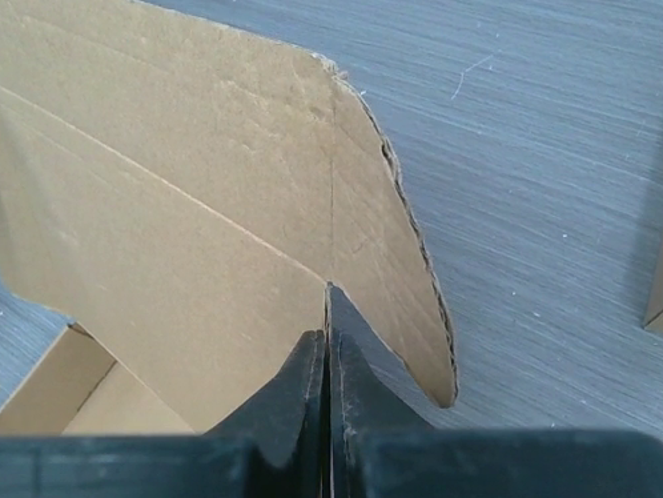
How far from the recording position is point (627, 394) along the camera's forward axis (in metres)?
0.331

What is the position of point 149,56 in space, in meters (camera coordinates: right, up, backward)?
(-0.055, 0.058, -0.161)

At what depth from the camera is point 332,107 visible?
4.61 inches

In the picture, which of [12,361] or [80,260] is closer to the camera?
[80,260]

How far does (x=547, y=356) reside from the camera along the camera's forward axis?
0.352 metres

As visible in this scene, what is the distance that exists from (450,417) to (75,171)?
273 millimetres

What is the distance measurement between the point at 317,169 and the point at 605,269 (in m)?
0.310

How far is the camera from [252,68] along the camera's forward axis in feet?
0.428

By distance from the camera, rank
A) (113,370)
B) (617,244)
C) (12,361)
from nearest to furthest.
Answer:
(617,244), (113,370), (12,361)

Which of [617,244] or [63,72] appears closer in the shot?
[63,72]

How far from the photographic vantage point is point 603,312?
0.355 metres

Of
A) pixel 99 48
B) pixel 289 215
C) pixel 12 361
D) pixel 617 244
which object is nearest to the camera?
pixel 289 215

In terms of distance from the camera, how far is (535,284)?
37.4 cm

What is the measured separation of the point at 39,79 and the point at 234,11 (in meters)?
0.383

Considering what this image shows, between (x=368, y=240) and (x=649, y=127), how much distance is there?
37.1 cm

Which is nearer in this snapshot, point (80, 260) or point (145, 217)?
point (145, 217)

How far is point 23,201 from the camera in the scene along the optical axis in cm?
31.3

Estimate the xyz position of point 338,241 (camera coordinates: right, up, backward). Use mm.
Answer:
(2, 2, -137)

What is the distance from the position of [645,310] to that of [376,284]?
0.972 feet

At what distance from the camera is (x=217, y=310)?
0.688 feet

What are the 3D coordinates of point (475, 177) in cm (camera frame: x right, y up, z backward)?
(11.5, 5.6, -41.9)

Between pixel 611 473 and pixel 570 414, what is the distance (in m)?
0.346

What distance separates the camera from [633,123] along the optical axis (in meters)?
0.406
